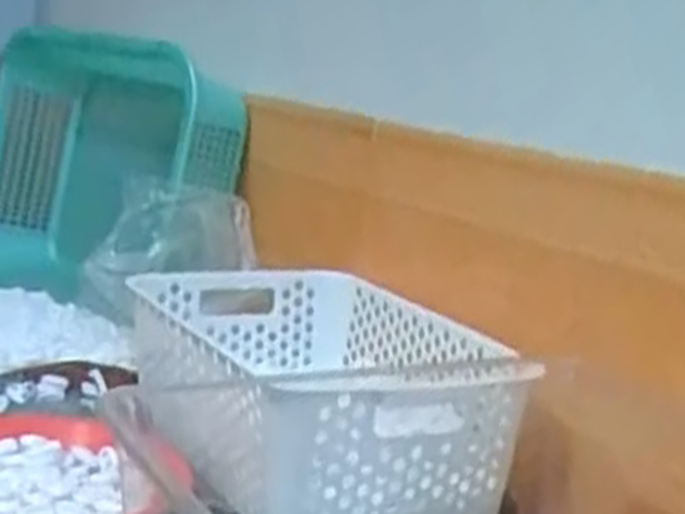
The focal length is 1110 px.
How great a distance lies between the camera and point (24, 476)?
68.8cm

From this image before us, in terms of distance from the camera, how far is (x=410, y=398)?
69.1cm

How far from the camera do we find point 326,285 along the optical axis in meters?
0.944

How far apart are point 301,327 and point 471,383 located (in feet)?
0.903

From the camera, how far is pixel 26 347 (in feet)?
3.174

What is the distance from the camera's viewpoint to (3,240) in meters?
1.339

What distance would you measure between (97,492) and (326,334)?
1.008ft

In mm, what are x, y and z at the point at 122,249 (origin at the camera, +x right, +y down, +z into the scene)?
(-189, -6, 961)

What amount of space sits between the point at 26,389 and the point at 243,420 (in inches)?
10.82

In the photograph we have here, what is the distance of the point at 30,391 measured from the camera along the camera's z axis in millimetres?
878

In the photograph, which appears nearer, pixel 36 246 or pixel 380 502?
pixel 380 502

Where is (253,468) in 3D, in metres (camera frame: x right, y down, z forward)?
(-0.054, 0.129, 0.679)

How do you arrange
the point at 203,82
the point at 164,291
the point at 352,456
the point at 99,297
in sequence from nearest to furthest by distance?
the point at 352,456 < the point at 164,291 < the point at 99,297 < the point at 203,82

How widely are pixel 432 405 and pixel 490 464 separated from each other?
0.227 feet

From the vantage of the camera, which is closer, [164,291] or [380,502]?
[380,502]

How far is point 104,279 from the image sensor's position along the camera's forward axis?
0.972 metres

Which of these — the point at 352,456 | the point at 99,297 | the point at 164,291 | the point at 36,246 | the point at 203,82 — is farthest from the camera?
the point at 36,246

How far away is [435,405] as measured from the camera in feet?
2.294

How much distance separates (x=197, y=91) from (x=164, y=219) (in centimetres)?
22.0

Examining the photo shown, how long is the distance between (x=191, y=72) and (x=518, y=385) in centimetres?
55.3

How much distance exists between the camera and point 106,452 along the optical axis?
0.729m

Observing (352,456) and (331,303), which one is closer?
(352,456)

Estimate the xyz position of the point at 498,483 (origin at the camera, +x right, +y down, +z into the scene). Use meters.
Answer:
(0.105, 0.153, 0.742)
